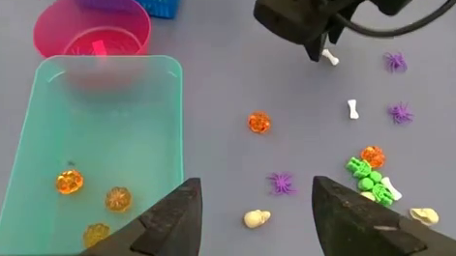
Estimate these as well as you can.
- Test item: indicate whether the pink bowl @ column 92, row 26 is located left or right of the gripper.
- left
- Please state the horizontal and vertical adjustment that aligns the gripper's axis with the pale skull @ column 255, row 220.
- 1.6cm right / 11.0cm down
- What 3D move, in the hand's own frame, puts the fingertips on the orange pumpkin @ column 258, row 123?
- 2.4cm right / 4.4cm down / 23.0cm forward
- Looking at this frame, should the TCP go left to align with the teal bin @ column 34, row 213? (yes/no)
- yes
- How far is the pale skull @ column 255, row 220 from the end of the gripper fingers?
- roughly 18.3cm
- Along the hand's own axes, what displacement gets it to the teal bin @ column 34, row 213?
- 16.7cm left / 8.8cm down / 12.3cm forward
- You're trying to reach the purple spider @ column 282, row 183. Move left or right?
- right
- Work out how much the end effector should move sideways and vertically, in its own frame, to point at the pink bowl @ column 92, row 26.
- 17.3cm left / 5.5cm up
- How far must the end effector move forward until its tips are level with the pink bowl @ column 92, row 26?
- roughly 31.0cm
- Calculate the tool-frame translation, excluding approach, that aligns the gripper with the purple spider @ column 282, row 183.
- 4.5cm right / 9.1cm down
